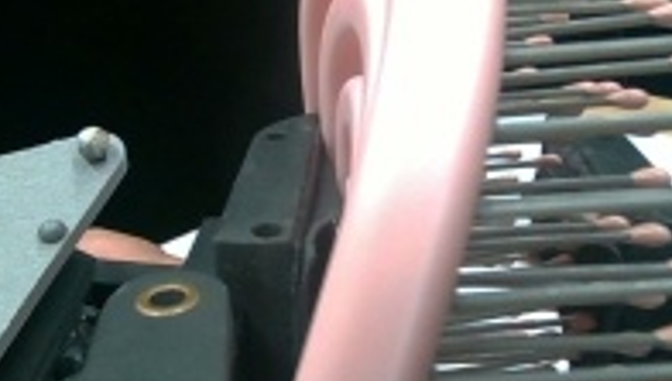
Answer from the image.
How much distance separates the camera from point column 121, row 94? Reply in plain English.
=> The picture puts point column 121, row 94 at a depth of 1.13 m.
How far would I have to move to get from point column 118, row 39 to point column 176, row 180 in a straight line? Reply in plain English.
=> The 3D distance between point column 118, row 39 and point column 176, row 180 comes to 0.25 m.
How far away from the viewer does point column 118, row 39 sit? Reply in plain English.
=> Point column 118, row 39 sits 1.11 m from the camera.
Estimate depth: point column 207, row 108. Reply in plain English.
=> Point column 207, row 108 appears at a camera distance of 1.21 m.
In this picture, how far from the camera is point column 176, row 180? Reply in plain English.
=> Point column 176, row 180 appears at a camera distance of 1.23 m.
I want to know how far point column 173, row 142 is from the camera. Reply in plain English.
=> The depth of point column 173, row 142 is 1.20 m.
Point column 258, row 56 from point column 234, row 29, distance? Reply in plain English.
=> The vector from point column 258, row 56 to point column 234, row 29 has a length of 0.06 m.
